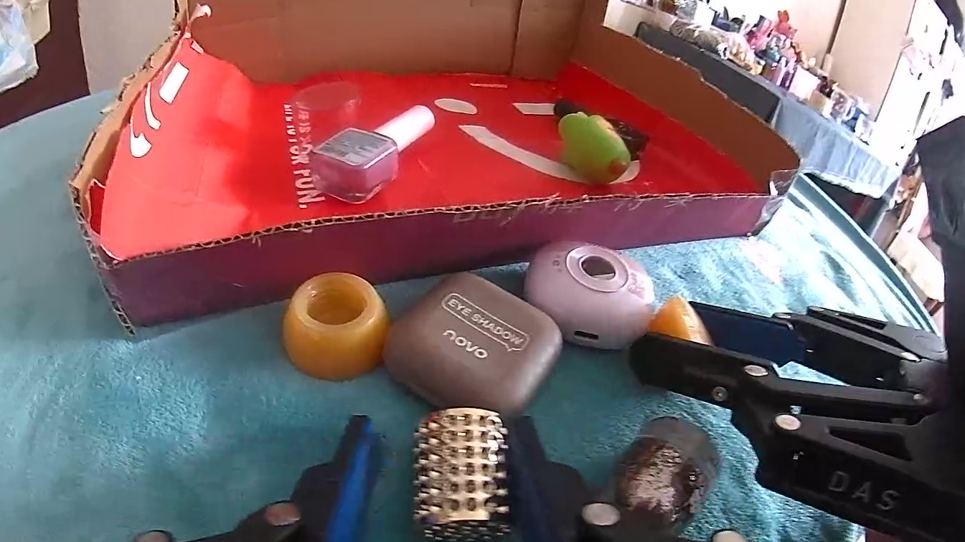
If a loop walks image rows from top to bottom, which of the toy or the gold studded cylinder seen at (460,447) does it hit last? Answer in JSON. -> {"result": "the gold studded cylinder"}
If you kept only the pixel columns with index above width / 2, would the part of the cardboard box seen at (304,3) still be visible? Answer in JSON. -> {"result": "no"}
